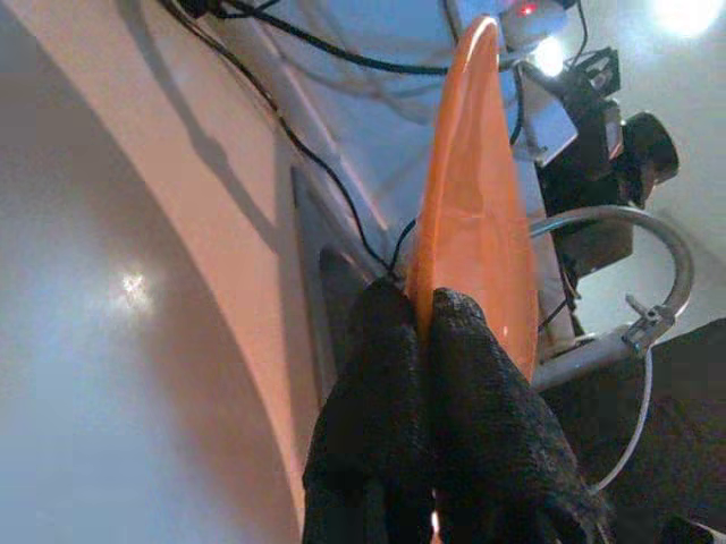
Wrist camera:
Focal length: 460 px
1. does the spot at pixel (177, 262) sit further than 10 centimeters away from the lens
yep
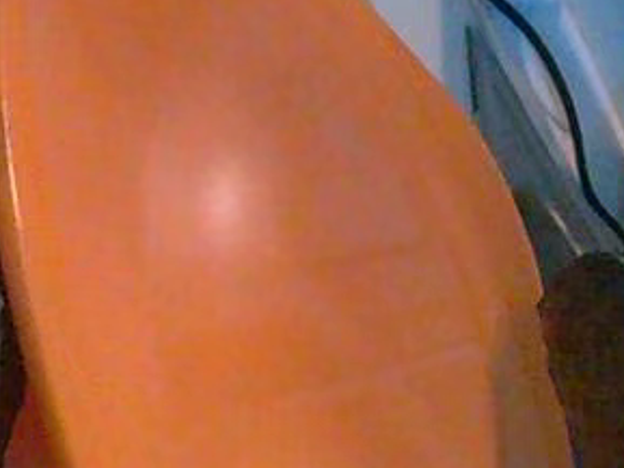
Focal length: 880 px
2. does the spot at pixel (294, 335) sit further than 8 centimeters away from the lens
yep
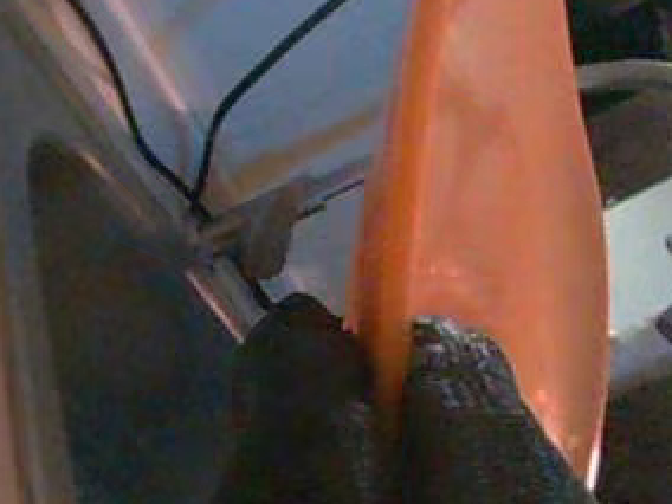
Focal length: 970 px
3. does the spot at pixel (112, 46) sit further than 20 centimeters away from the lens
yep
